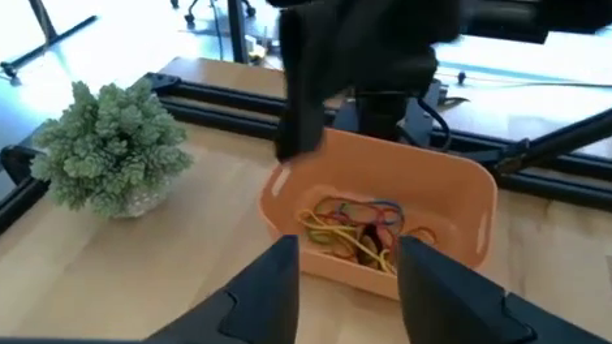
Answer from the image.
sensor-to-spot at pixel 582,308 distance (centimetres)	38.6
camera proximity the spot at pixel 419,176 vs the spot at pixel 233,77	spot at pixel 419,176
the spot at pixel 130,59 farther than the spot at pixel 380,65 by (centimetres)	237.6
